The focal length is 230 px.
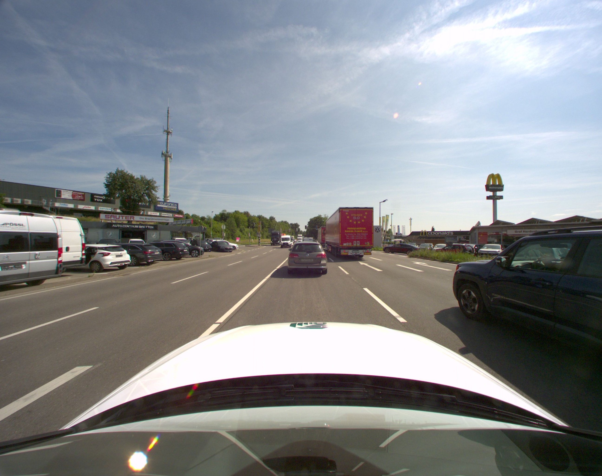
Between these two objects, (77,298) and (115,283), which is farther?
(115,283)

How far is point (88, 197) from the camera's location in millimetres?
58965

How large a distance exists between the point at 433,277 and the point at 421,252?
33.1 feet

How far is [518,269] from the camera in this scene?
333cm

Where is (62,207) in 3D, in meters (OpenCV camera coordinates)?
(-57.96, -6.97, 53.81)

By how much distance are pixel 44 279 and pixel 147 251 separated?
20.9ft

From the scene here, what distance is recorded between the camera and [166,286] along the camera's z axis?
790 centimetres

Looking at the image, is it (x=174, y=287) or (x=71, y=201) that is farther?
(x=71, y=201)

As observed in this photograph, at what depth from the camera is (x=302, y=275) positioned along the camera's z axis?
31.6 ft

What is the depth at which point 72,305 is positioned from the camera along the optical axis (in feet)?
18.7

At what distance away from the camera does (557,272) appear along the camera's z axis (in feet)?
9.14

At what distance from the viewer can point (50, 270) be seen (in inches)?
331

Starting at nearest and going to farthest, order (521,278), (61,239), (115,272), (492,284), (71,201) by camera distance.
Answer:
(521,278), (492,284), (61,239), (115,272), (71,201)

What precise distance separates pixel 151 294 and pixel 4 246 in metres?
5.18

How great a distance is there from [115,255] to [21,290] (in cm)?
518

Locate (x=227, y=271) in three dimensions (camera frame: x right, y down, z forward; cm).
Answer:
(-399, 176, 1153)

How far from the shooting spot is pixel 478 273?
402 cm

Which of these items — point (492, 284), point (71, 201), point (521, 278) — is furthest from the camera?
point (71, 201)

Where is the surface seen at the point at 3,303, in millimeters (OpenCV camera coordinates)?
(-7970, 1743, 5951)

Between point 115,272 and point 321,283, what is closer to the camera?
point 321,283

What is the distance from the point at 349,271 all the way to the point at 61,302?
32.3 ft

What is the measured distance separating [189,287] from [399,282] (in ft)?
23.4

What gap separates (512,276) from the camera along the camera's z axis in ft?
11.1
